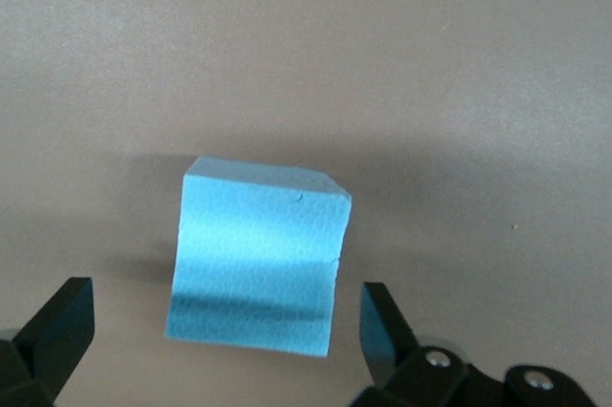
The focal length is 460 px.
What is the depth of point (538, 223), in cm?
21.9
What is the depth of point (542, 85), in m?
0.214
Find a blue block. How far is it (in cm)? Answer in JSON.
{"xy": [261, 226], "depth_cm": 15.9}
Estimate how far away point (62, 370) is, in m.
0.128
